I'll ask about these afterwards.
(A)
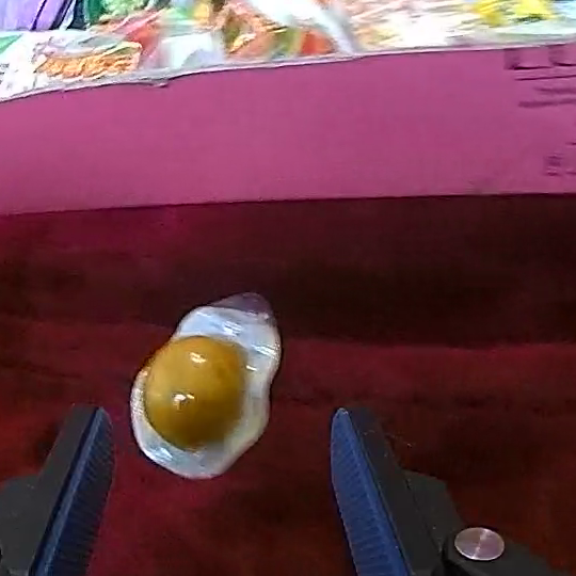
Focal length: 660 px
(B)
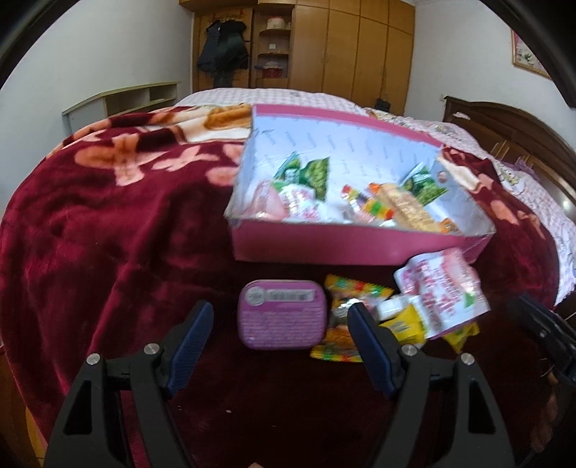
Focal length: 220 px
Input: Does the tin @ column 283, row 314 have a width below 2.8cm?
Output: no
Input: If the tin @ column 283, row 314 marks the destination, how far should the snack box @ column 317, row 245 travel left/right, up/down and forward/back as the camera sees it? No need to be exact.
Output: 3cm to the left / 4cm down / 2cm back
